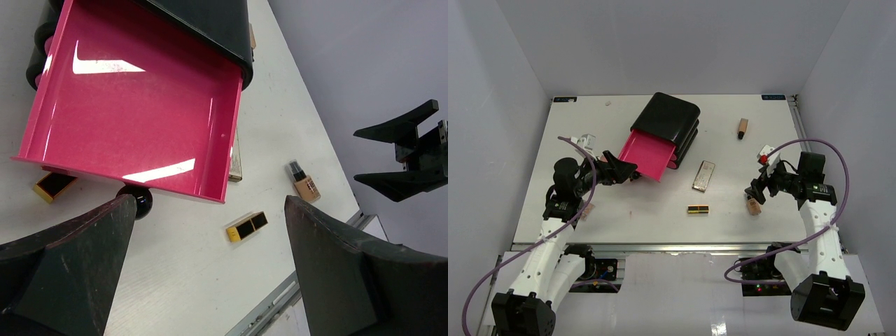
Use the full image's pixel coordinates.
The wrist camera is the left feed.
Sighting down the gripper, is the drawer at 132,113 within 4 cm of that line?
No.
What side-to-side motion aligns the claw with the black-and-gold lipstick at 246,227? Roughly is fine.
Right 5 cm.
